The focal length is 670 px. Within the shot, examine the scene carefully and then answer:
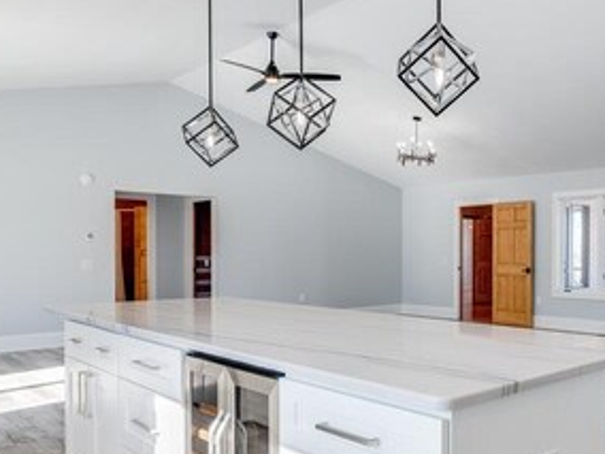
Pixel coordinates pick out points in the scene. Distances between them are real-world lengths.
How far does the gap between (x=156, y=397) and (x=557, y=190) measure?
780 cm

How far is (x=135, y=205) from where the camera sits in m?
11.5

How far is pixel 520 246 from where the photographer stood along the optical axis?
31.4 feet

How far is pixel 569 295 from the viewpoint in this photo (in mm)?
8956

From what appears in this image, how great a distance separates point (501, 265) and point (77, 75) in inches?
246

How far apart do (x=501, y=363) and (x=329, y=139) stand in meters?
8.82

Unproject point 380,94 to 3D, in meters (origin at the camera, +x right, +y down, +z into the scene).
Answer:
(0.98, -1.59, 8.14)

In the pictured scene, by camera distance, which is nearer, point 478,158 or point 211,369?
point 211,369

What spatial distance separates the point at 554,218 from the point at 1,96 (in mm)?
7055

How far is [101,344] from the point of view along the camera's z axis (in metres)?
3.19

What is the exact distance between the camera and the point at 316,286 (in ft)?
34.7

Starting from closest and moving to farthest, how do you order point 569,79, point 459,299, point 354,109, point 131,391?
point 131,391 → point 569,79 → point 354,109 → point 459,299

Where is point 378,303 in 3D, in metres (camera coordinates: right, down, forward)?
(1.32, 1.31, 11.29)

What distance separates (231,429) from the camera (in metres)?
2.13

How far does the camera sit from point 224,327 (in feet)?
8.72

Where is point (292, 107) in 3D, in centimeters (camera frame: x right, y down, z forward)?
(-3, -59, 339)

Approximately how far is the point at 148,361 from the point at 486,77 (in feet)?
17.2

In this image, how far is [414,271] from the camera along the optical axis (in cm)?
1136

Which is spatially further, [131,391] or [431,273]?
[431,273]

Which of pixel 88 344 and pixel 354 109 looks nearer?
pixel 88 344

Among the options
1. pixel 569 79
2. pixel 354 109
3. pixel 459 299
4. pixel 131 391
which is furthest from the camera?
pixel 459 299

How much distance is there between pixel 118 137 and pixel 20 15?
3718 millimetres

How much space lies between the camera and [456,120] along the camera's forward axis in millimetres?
8262
